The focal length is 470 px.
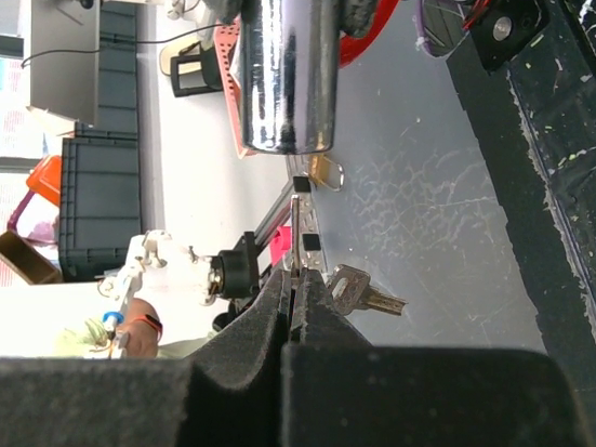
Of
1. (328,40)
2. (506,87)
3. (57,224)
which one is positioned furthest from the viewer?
(57,224)

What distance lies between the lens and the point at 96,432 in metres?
0.03

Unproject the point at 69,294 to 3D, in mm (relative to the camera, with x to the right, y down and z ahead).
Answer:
(-1043, 327, 2196)

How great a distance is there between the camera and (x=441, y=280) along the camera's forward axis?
1.605ft

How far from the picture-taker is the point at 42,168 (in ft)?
7.26

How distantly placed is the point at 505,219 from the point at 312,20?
35.3 cm

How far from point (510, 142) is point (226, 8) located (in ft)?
1.17

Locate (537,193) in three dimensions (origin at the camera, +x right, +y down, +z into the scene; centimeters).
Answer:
(19.6, -2.5, 37.3)

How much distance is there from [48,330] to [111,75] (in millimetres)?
1289

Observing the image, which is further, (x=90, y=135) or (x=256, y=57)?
(x=90, y=135)

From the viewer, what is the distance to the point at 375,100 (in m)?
0.61

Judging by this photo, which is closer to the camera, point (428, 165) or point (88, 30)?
point (428, 165)

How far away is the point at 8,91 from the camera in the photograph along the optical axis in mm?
2624

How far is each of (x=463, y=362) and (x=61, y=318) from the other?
2.43 m

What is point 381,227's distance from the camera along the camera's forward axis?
60.1 cm

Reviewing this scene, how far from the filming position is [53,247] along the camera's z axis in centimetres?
215.6

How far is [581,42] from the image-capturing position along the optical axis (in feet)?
1.11

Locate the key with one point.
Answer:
[298,223]
